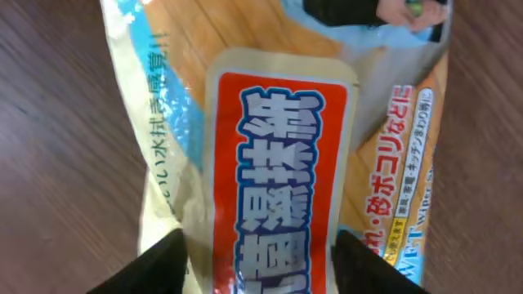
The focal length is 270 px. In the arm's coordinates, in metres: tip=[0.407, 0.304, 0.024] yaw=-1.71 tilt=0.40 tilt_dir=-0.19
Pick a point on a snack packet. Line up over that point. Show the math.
Snack packet: pixel (278, 164)
Going straight down, the gripper lands at: (258, 243)
Error right in the image ~ 0.005 m
Error up in the image ~ 0.029 m
Image right, in the arm's axes = (cos(yaw), sin(yaw)) = (cos(-1.71), sin(-1.71)) = (-0.139, -0.990)
Image up, in the arm's axes = (-sin(yaw), cos(yaw)) = (0.990, -0.139)
Move = error right * image right + error up * image up = 0.005 * (-0.139, -0.990) + 0.029 * (0.990, -0.139) = (0.028, -0.009) m
Goal = tip + move = (0.407, 0.304) + (0.028, -0.009) = (0.435, 0.295) m
Distance to move = sqrt(0.028**2 + (-0.009)**2) = 0.029 m
Lined up before moving (within 0.02 m)? 0.029 >= 0.02, so no
